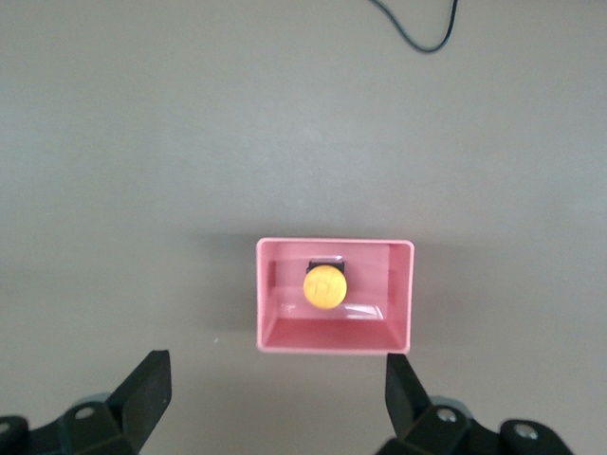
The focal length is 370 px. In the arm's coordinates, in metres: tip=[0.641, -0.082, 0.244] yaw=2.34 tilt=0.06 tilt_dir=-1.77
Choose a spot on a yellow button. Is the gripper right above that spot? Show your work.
Yellow button: pixel (325, 286)
Spot straight below the gripper: (302, 268)
Error right in the picture ~ 0.025 m
Error up in the picture ~ -0.003 m
Picture right, in the arm's axes = (cos(yaw), sin(yaw)) = (cos(2.34), sin(2.34)) = (-0.696, 0.718)
Picture up, in the arm's axes = (-sin(yaw), cos(yaw)) = (-0.718, -0.696)
Move = error right * picture right + error up * picture up = 0.025 * (-0.696, 0.718) + (-0.003) * (-0.718, -0.696) = (-0.015, 0.020) m
New position = tip + move = (0.641, -0.082) + (-0.015, 0.020) = (0.626, -0.062) m
Length of the move = sqrt((-0.015)**2 + 0.020**2) = 0.025 m
Lined up (within 0.02 m)? 0.025 >= 0.02, so no
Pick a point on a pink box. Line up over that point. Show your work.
Pink box: pixel (372, 321)
Spot straight below the gripper: (302, 268)
Error right in the picture ~ 0.078 m
Error up in the picture ~ -0.060 m
Picture right, in the arm's axes = (cos(yaw), sin(yaw)) = (cos(2.34), sin(2.34)) = (-0.696, 0.718)
Picture up, in the arm's axes = (-sin(yaw), cos(yaw)) = (-0.718, -0.696)
Move = error right * picture right + error up * picture up = 0.078 * (-0.696, 0.718) + (-0.060) * (-0.718, -0.696) = (-0.011, 0.098) m
New position = tip + move = (0.641, -0.082) + (-0.011, 0.098) = (0.630, 0.016) m
Length of the move = sqrt((-0.011)**2 + 0.098**2) = 0.099 m
Lined up before moving (within 0.02 m)? 0.099 >= 0.02, so no
